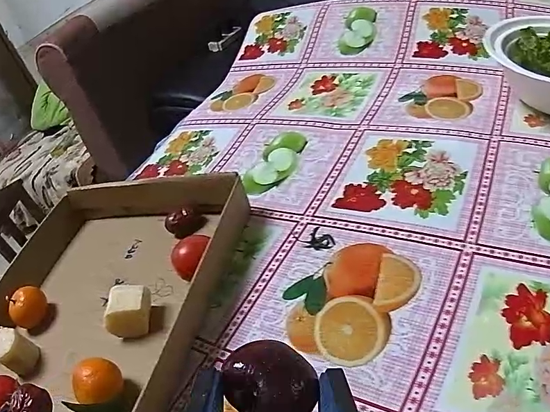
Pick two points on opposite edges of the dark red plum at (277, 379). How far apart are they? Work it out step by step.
Actual size ~ 2.4 cm
Edges: (237, 410), (305, 359)
Size in the image = sqrt((305 - 237)**2 + (410 - 359)**2) = 85 px
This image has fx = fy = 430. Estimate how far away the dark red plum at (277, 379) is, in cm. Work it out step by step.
Depth = focal length * actual size / size in the image = 430 * 2.4 / 85 = 12.1 cm
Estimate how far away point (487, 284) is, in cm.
22.7
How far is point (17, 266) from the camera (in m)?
0.35
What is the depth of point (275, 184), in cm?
35.7
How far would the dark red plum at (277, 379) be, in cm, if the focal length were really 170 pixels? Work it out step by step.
Depth = focal length * actual size / size in the image = 170 * 2.4 / 85 = 4.8 cm
